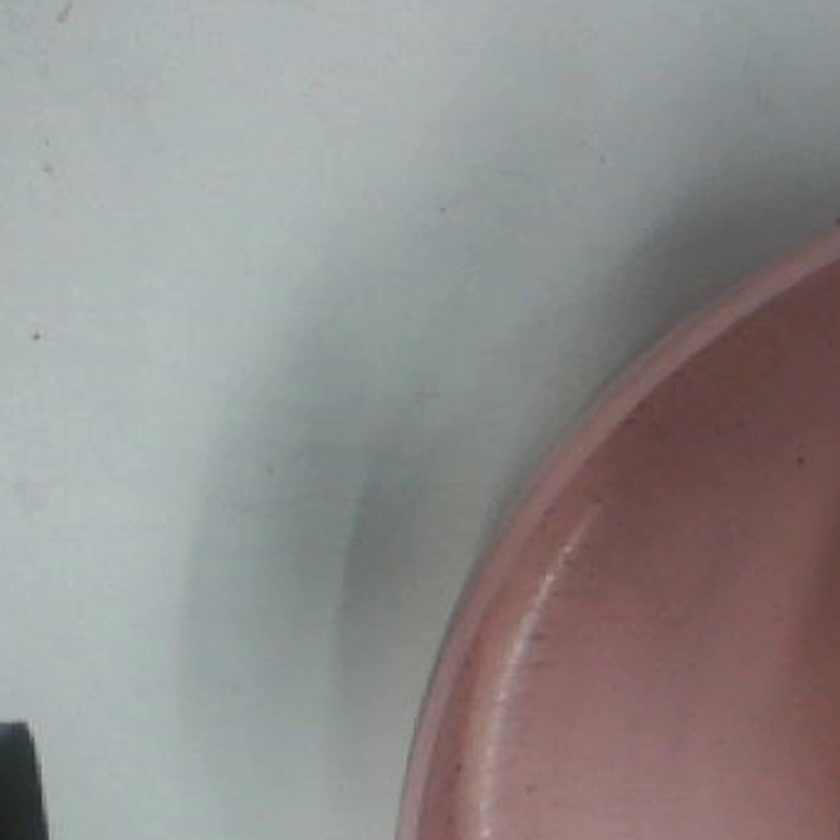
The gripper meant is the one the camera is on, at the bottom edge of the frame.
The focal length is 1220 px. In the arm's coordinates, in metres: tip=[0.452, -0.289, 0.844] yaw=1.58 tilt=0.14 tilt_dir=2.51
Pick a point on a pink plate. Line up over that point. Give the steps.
Pink plate: at (682, 633)
Where the gripper would land: (387, 547)
Offset right in the picture ≈ 0.051 m
Offset up in the picture ≈ -0.015 m
Picture right, in the arm's axes = (cos(yaw), sin(yaw)) = (cos(1.58), sin(1.58)) = (-0.009, 1.000)
Picture up, in the arm's axes = (-sin(yaw), cos(yaw)) = (-1.000, -0.009)
Move = offset right × picture right + offset up × picture up = 0.051 × (-0.009, 1.000) + (-0.015) × (-1.000, -0.009) = (0.015, 0.051) m
New position = tip + move = (0.452, -0.289) + (0.015, 0.051) = (0.467, -0.238) m
Distance to move = √(0.015² + 0.051²) = 0.053 m
Lined up already (within 0.02 m)? 0.053 ≥ 0.02, so no
